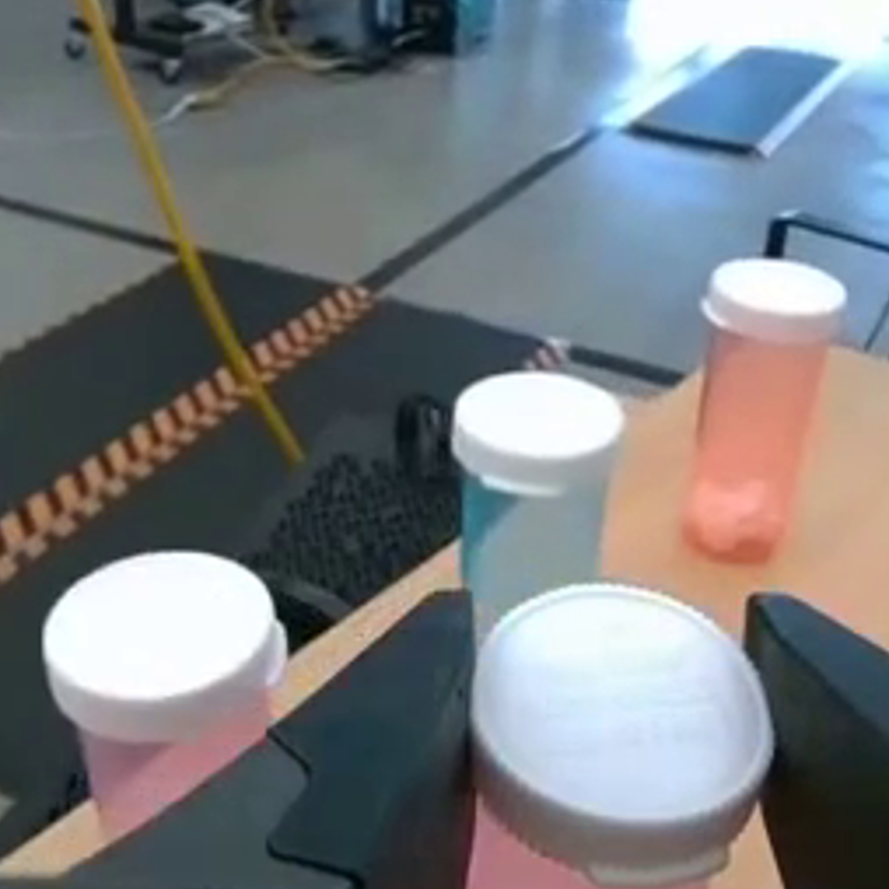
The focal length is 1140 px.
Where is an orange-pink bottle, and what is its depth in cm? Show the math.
Position in the image: (771, 400)
Opposite edges: (709, 554), (784, 259)
Size in the image = √((784 − 709)² + (554 − 259)²) = 304 px
True size ≈ 6.5 cm
Depth = focal length × true size / size in the image = 1140 × 6.5 / 304 = 24.4 cm
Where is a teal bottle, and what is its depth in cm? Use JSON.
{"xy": [533, 470], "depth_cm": 17.0}
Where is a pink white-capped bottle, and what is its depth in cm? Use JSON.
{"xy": [596, 740], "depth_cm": 9.0}
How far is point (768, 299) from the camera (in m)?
0.222
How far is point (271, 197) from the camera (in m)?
3.056
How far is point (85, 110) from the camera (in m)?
3.571
